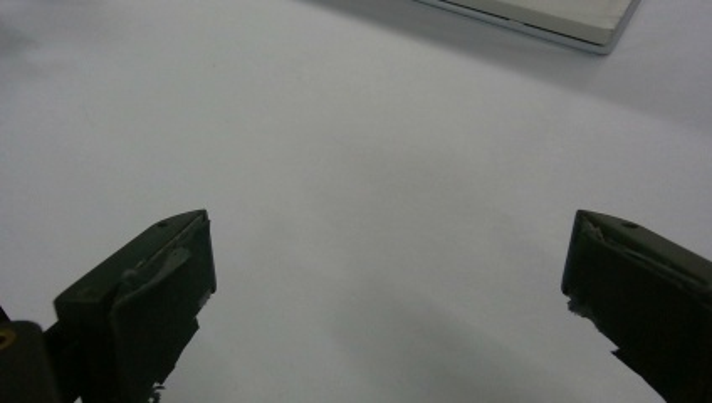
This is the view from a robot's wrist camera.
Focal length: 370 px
Question: Tell me the distance from the viewpoint to the point at <168, 333>. Report lengths in centimeters. A rough figure will do. Digits only.
Answer: 7

Question: The point at <333, 334> vs the point at <439, 180>, which is nearer the lens?
Answer: point at <333, 334>

Question: does the point at <219, 350> sit closer to the lens than the point at <486, 227> does
Return a boolean.
Answer: true

